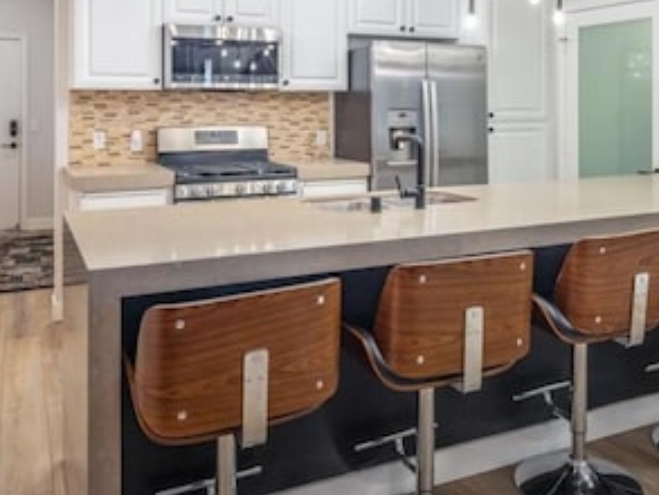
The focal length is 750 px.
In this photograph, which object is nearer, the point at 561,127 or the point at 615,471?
the point at 615,471

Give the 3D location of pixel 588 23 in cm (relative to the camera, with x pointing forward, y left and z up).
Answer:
(492, -177, 153)

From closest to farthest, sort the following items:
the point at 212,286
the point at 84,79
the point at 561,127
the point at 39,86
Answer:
the point at 212,286
the point at 84,79
the point at 561,127
the point at 39,86

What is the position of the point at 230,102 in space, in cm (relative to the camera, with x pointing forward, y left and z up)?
(517, 67, 101)

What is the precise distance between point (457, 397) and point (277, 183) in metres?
2.21

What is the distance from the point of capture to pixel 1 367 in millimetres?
4053

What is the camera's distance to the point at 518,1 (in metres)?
5.21

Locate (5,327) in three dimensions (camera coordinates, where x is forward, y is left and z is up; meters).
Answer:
(4.77, 1.95, -0.47)

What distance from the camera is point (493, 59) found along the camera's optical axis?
17.0 ft

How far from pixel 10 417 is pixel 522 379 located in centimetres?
219

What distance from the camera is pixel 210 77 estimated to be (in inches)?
185

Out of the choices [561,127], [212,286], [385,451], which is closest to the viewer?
[212,286]

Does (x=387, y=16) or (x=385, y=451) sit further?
(x=387, y=16)

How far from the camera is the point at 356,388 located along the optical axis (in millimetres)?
2508

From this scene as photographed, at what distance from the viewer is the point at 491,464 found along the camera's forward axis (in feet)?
9.12

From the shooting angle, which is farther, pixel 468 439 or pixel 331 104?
pixel 331 104

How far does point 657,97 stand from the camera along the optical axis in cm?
446

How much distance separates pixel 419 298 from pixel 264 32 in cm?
326

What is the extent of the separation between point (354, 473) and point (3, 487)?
1.26m

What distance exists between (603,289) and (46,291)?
14.5 feet

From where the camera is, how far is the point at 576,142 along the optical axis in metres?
5.16

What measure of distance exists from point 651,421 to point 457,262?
5.50ft

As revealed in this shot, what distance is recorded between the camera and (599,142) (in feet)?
16.4
